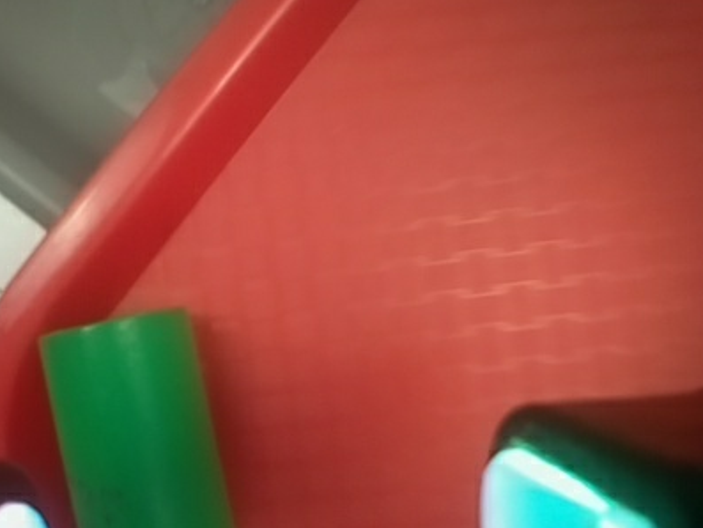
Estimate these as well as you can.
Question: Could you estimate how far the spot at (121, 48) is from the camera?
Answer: Roughly 150 millimeters.

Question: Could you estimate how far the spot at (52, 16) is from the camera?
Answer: Roughly 151 millimeters.

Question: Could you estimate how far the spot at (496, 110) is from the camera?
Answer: Roughly 147 millimeters.

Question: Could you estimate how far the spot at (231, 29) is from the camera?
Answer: Roughly 133 millimeters.

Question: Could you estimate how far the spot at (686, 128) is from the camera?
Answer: Roughly 151 millimeters.

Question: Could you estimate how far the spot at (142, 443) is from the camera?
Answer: Roughly 106 millimeters.

